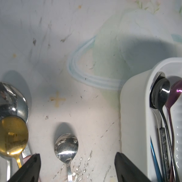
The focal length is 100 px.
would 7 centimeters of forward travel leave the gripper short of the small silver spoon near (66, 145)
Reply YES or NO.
NO

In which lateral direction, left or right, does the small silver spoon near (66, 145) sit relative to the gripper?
left

